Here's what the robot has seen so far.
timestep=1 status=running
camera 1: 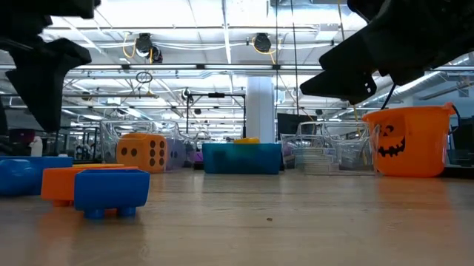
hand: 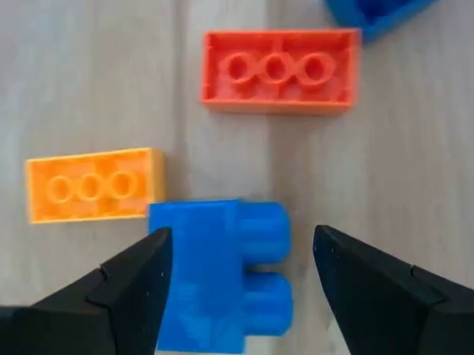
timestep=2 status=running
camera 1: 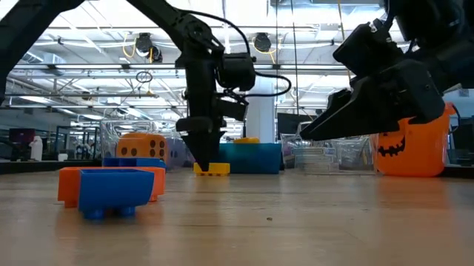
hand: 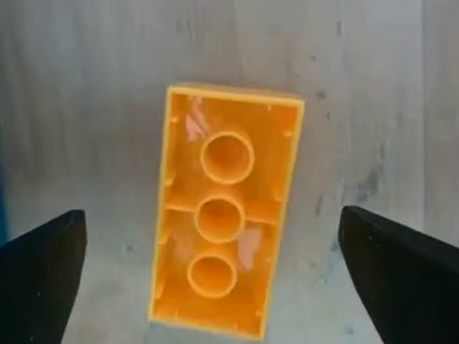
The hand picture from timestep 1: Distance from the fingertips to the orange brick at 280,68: 7.5cm.
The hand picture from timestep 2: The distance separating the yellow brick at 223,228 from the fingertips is 0.9cm.
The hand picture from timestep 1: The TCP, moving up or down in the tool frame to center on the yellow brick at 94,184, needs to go 0.1cm up.
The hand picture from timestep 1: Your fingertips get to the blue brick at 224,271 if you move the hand 0.5cm left, 2.4cm down and 1.3cm forward.
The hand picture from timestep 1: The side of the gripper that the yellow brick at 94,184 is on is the left.
